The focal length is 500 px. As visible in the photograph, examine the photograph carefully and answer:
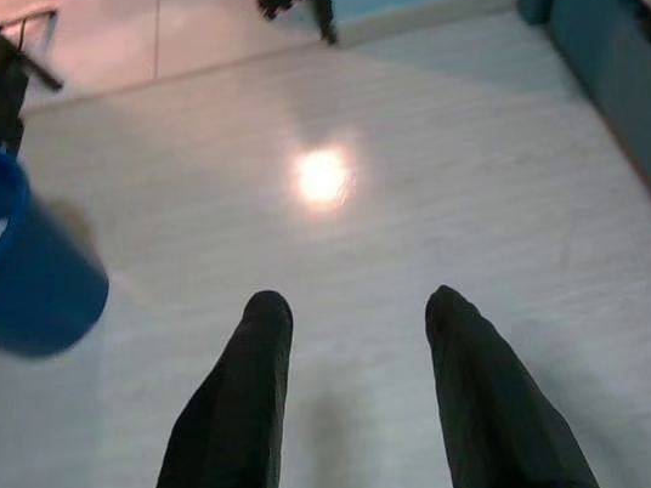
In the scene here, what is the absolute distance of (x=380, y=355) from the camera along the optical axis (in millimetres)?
775

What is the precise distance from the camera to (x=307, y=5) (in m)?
1.234

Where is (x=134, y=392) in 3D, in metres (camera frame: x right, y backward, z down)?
(-0.316, -0.820, 0.246)

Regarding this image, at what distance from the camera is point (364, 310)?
81.9cm

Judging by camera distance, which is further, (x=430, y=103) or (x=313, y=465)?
(x=430, y=103)

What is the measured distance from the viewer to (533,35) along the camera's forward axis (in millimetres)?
1053

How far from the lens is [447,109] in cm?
99.1

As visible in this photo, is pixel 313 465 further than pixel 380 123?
No

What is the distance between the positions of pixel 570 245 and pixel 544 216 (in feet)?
0.212

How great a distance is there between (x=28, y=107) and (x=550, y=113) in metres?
1.179

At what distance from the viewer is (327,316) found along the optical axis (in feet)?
2.697

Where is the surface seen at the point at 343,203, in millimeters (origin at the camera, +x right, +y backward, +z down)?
(33, -921, -76)

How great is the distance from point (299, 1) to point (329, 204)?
638 mm

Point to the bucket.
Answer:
(3, 271)

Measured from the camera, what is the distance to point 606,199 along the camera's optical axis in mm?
852

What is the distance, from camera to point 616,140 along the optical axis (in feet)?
2.970

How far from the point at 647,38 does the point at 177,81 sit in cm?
93.9
